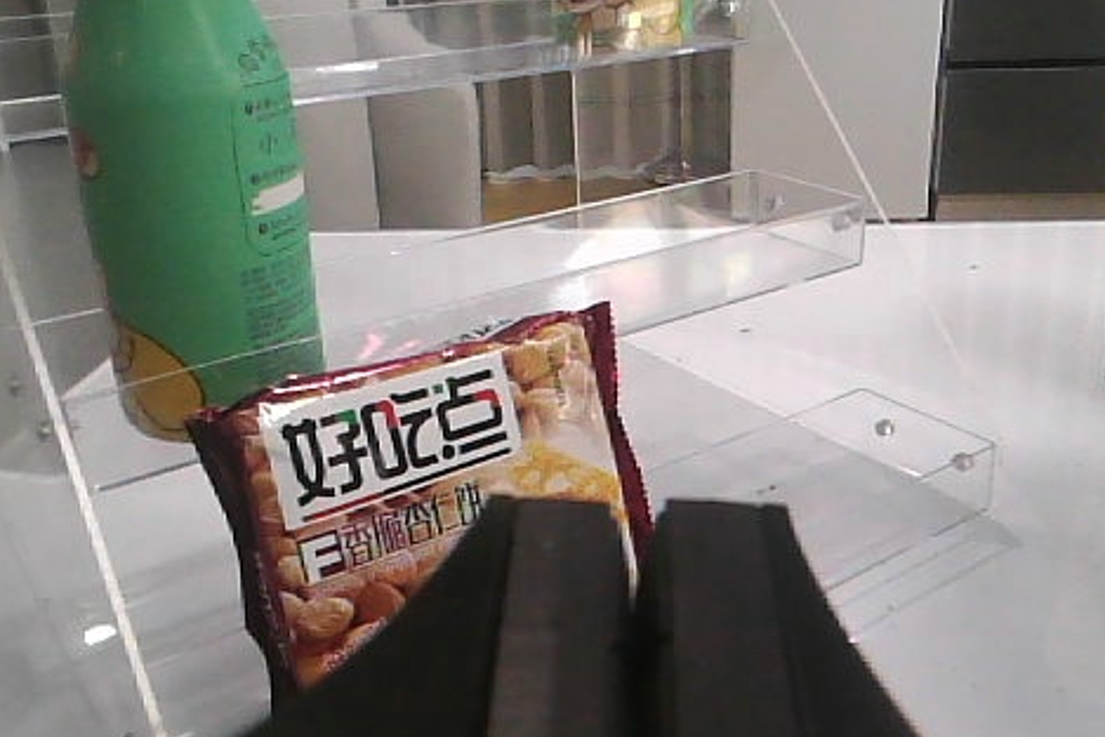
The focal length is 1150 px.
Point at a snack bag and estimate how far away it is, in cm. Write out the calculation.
Location: (420, 493)
Edges: (239, 552), (628, 438)
Size in the image = sqrt((628 - 239)**2 + (552 - 438)**2) = 405 px
True size ~ 13.2 cm
Distance from the camera = focal length * true size / size in the image = 1150 * 13.2 / 405 = 37.5 cm
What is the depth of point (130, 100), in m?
0.333
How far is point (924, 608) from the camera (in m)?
0.446
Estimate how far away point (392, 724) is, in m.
0.077
